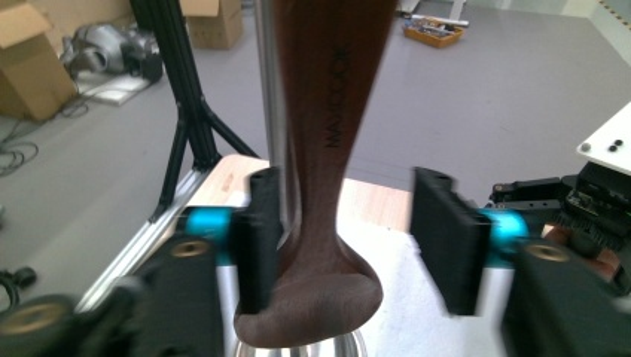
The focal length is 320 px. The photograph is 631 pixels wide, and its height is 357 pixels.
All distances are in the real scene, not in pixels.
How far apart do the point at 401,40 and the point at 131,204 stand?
2.254 meters

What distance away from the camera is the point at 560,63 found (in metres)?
2.308

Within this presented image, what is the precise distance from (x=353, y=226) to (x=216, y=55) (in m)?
2.234

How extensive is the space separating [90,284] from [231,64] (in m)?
1.648

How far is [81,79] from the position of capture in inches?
78.39

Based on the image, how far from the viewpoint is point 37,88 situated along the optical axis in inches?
66.41

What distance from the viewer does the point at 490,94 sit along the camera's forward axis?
198.3cm

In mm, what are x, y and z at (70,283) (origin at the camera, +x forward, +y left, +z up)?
(1076, 823, -353)

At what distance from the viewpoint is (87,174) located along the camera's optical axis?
57.24 inches

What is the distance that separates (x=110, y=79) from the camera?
2002 millimetres

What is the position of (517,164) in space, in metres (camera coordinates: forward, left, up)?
(1.533, -0.962, 0.067)

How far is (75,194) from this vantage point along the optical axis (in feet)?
4.481

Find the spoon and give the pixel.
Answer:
(328, 112)

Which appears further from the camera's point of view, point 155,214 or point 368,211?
point 155,214

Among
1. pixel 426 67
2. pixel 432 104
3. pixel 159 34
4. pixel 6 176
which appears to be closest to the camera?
pixel 159 34

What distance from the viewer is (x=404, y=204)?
532 mm

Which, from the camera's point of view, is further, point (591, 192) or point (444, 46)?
point (444, 46)

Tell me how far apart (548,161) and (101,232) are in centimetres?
199.4
